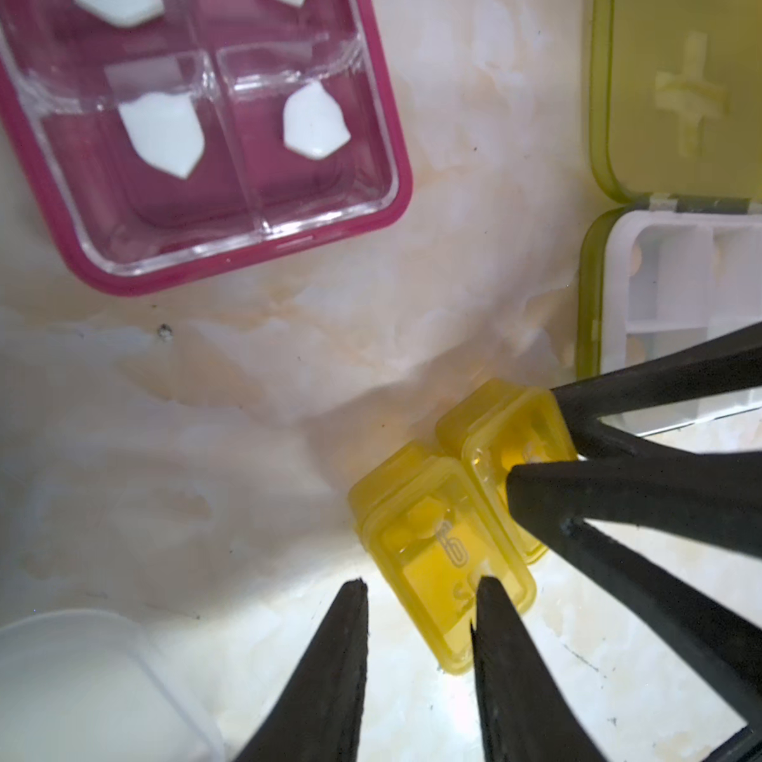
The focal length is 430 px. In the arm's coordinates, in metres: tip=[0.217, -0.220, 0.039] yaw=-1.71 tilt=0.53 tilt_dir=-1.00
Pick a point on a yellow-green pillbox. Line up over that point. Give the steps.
Yellow-green pillbox: at (693, 310)
Going straight down, the gripper lands at: (410, 604)
Gap right in the picture ~ 0.107 m
Gap up in the picture ~ 0.061 m
Picture right, in the arm's axes = (cos(yaw), sin(yaw)) = (cos(-1.71), sin(-1.71)) = (-0.139, -0.990)
Picture up, in the arm's axes = (-sin(yaw), cos(yaw)) = (0.990, -0.139)
Move = gap right * picture right + gap up * picture up = 0.107 * (-0.139, -0.990) + 0.061 * (0.990, -0.139) = (0.046, -0.114) m
Goal = tip + move = (0.217, -0.220) + (0.046, -0.114) = (0.263, -0.334) m
Distance to move = sqrt(0.046**2 + (-0.114)**2) = 0.123 m
Lined up to begin with (within 0.02 m)? 0.123 >= 0.02, so no
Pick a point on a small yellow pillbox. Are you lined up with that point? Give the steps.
Small yellow pillbox: at (429, 528)
Going straight down, the gripper lands at: (410, 604)
Gap right in the picture ~ 0.006 m
Gap up in the picture ~ 0.015 m
Picture right, in the arm's axes = (cos(yaw), sin(yaw)) = (cos(-1.71), sin(-1.71)) = (-0.139, -0.990)
Picture up, in the arm's axes = (-sin(yaw), cos(yaw)) = (0.990, -0.139)
Move = gap right * picture right + gap up * picture up = 0.006 * (-0.139, -0.990) + 0.015 * (0.990, -0.139) = (0.014, -0.008) m
Goal = tip + move = (0.217, -0.220) + (0.014, -0.008) = (0.231, -0.228) m
Distance to move = sqrt(0.014**2 + (-0.008)**2) = 0.016 m
Lined up (within 0.02 m)? 0.016 < 0.02, so yes
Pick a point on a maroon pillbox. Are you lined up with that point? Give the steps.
Maroon pillbox: at (197, 132)
Going straight down, the gripper lands at: (410, 604)
Gap right in the picture ~ -0.038 m
Gap up in the picture ~ 0.095 m
Picture right, in the arm's axes = (cos(yaw), sin(yaw)) = (cos(-1.71), sin(-1.71)) = (-0.139, -0.990)
Picture up, in the arm's axes = (-sin(yaw), cos(yaw)) = (0.990, -0.139)
Move = gap right * picture right + gap up * picture up = -0.038 * (-0.139, -0.990) + 0.095 * (0.990, -0.139) = (0.099, 0.024) m
Goal = tip + move = (0.217, -0.220) + (0.099, 0.024) = (0.316, -0.196) m
Distance to move = sqrt(0.099**2 + 0.024**2) = 0.102 m
Lined up (within 0.02 m)? 0.102 >= 0.02, so no
